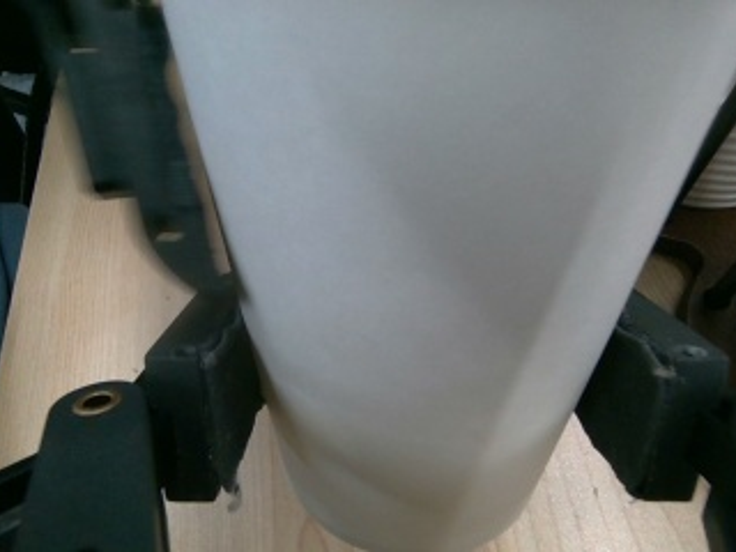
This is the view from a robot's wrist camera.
Seen from the camera, point (x=721, y=415) lies at a depth of 0.064 m.
The camera's distance to point (x=313, y=426) is greater than its distance to point (x=599, y=67) by 0.037 m.
Of point (x=610, y=520) and point (x=553, y=401), the one farther from the camera is point (x=610, y=520).
